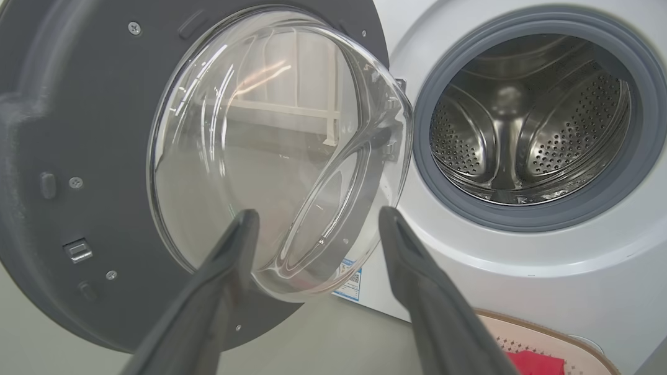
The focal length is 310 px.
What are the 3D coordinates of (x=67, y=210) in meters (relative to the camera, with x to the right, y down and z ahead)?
(-0.157, 0.014, 0.167)

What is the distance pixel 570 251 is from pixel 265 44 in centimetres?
55.2

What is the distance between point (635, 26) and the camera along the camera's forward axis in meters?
0.353

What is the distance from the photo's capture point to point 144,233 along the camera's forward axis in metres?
0.209

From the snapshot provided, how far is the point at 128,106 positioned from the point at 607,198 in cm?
59.6

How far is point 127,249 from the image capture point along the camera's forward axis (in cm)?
20.2

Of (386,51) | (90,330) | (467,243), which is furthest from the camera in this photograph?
(467,243)

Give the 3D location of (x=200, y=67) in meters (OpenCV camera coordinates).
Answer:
(-0.096, -0.086, 0.206)

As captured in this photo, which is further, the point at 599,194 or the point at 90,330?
the point at 599,194

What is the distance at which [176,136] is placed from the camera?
20.8cm

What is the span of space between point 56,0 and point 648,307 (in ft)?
2.499

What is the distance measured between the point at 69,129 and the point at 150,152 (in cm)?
4.8

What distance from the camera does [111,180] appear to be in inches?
7.23

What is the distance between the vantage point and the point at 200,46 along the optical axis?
8.01 inches

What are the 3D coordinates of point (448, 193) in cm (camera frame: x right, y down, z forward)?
(19.9, 1.0, 54.0)

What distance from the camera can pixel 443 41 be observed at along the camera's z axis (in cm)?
43.9

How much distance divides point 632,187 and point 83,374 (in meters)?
0.918

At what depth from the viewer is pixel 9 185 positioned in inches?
5.71

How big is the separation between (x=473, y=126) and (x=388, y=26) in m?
0.437

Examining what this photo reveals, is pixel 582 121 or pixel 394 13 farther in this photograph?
pixel 582 121

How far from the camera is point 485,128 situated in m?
0.774

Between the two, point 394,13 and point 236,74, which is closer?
point 236,74

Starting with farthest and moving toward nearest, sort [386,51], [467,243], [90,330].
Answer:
[467,243]
[386,51]
[90,330]
